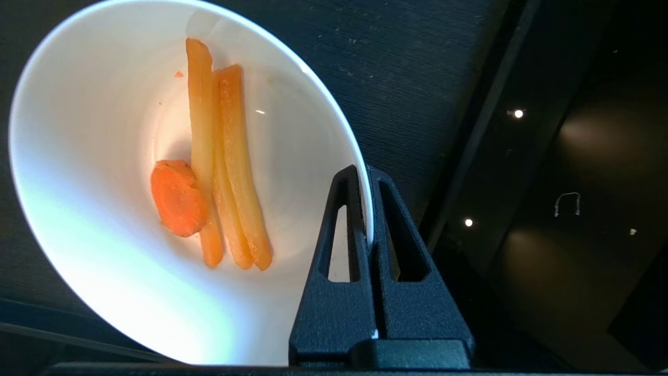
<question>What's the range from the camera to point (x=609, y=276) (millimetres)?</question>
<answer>171 millimeters.</answer>
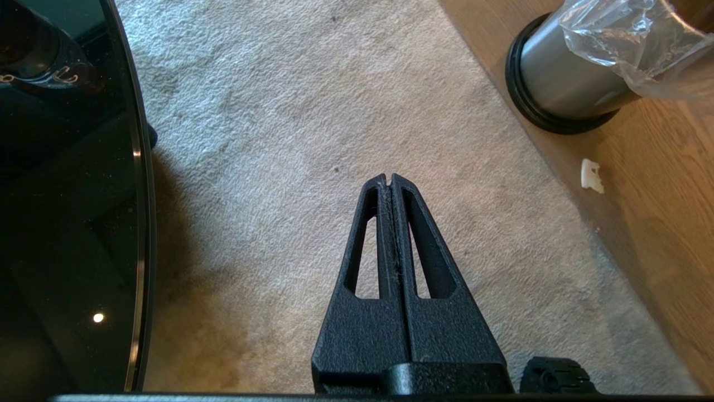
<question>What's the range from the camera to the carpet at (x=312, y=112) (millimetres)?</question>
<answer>669 millimeters.</answer>
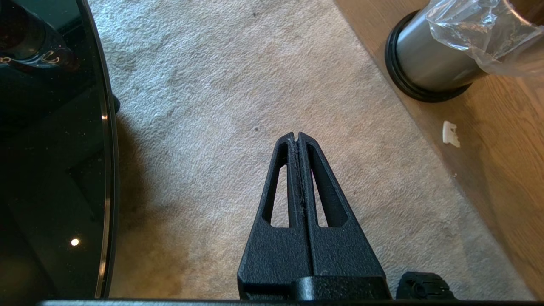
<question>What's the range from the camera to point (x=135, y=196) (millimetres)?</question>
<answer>646 millimeters.</answer>
